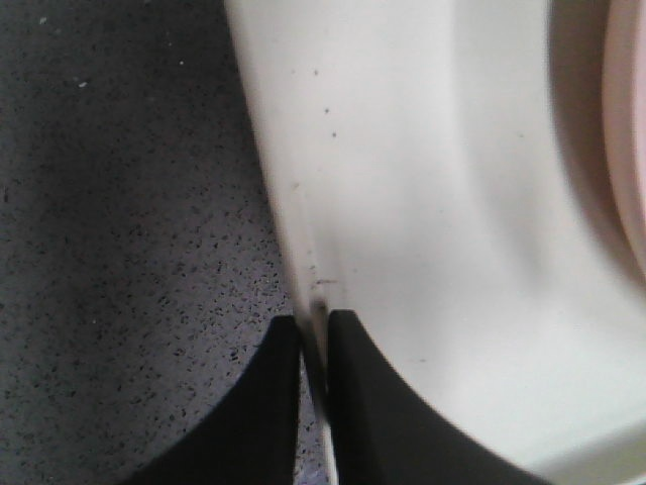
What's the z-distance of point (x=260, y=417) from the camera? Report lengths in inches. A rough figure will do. That's 3 in.
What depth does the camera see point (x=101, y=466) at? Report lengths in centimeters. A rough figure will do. Its depth is about 23 cm.
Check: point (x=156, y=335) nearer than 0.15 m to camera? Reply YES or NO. NO.
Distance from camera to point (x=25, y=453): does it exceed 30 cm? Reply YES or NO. NO.
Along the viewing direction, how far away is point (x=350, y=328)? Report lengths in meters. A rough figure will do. The depth is 0.10 m.
